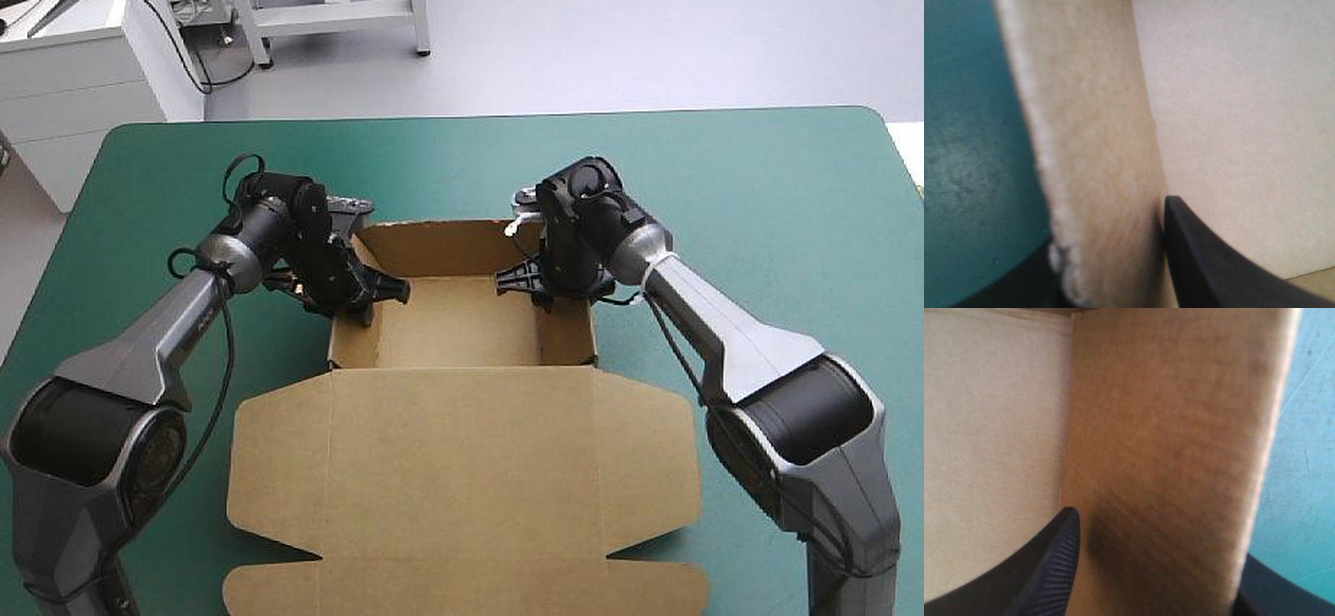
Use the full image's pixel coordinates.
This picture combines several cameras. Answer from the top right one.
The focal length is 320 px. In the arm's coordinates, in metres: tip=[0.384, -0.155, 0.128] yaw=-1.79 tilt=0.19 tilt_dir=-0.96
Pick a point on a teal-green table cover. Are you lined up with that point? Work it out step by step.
Teal-green table cover: at (975, 128)
Spot straight below the gripper: (1118, 179)
Offset right in the image ≈ -0.066 m
Offset up in the image ≈ 0.031 m
Image right, in the arm's axes = (cos(yaw), sin(yaw)) = (cos(-1.79), sin(-1.79)) = (-0.217, -0.976)
Image up, in the arm's axes = (-sin(yaw), cos(yaw)) = (0.976, -0.217)
Move = offset right × image right + offset up × image up = -0.066 × (-0.217, -0.976) + 0.031 × (0.976, -0.217) = (0.045, 0.058) m
Target = tip + move = (0.384, -0.155) + (0.045, 0.058) = (0.429, -0.097) m
Length of the move = √(0.045² + 0.058²) = 0.073 m
Lined up (within 0.02 m)? 0.073 ≥ 0.02, so no
